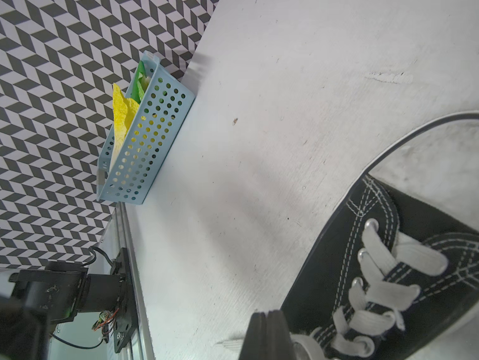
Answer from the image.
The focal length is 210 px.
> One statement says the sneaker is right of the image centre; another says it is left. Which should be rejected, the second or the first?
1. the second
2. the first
1.
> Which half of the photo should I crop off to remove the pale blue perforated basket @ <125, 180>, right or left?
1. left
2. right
1.
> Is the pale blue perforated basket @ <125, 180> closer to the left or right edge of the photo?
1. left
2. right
1.
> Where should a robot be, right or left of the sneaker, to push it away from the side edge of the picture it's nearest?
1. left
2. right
2.
